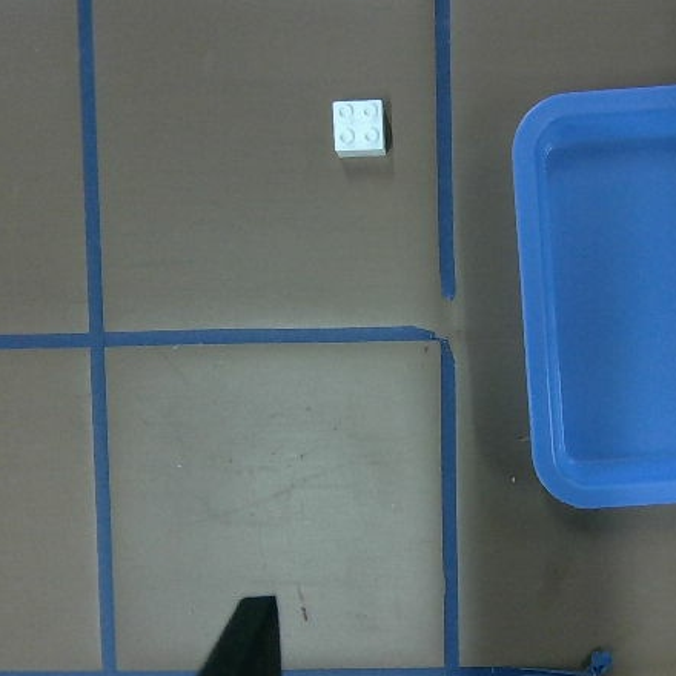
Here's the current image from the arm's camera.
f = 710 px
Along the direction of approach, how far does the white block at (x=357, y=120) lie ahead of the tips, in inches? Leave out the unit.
12.7
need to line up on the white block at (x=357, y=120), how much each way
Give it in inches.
left: 2.8 and up: 6.7
